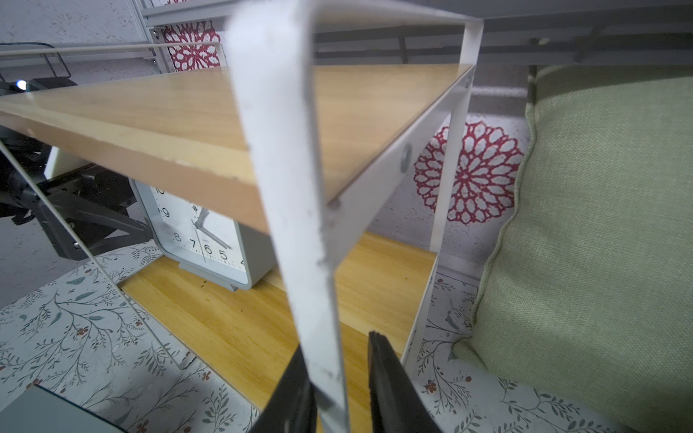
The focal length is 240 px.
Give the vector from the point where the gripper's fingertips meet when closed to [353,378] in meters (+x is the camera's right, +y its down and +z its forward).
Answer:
(0.007, 0.064, 0.083)

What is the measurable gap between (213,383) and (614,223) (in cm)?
48.8

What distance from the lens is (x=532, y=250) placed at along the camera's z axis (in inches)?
11.02

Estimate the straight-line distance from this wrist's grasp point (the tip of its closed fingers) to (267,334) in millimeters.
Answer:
141

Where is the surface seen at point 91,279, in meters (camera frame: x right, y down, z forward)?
(-0.522, 0.131, 0.499)

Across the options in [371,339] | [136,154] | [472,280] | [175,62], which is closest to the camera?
[136,154]

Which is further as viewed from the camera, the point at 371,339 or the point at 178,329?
the point at 178,329

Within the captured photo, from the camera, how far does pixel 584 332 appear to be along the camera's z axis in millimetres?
242

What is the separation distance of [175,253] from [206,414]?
19.8cm

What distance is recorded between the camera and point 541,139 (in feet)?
0.896

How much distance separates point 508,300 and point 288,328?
0.264 m

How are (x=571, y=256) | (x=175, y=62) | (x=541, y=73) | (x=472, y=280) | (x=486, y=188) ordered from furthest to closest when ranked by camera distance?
(x=175, y=62), (x=472, y=280), (x=486, y=188), (x=541, y=73), (x=571, y=256)

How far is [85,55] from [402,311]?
2.533 feet

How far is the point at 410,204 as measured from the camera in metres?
0.492

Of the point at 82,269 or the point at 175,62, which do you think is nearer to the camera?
the point at 82,269

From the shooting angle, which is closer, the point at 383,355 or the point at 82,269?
the point at 383,355

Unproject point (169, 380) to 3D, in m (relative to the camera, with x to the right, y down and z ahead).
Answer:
(-0.245, 0.221, 0.340)

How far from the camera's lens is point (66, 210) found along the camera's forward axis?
0.230m

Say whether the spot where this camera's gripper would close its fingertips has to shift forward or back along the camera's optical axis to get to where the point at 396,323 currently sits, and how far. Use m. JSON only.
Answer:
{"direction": "forward", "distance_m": 0.114}

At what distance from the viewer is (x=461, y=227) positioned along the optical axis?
0.458 meters

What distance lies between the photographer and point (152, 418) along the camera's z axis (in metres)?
0.305

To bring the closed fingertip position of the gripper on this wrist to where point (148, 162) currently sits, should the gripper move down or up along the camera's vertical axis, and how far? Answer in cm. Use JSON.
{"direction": "up", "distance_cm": 6.4}

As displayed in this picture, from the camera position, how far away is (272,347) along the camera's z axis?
201 millimetres

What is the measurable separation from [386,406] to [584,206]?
28.4cm

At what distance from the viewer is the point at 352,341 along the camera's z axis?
200mm

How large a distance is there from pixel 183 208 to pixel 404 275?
0.765 ft

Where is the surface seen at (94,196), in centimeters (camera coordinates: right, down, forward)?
(-27.5, -1.6, 26.6)
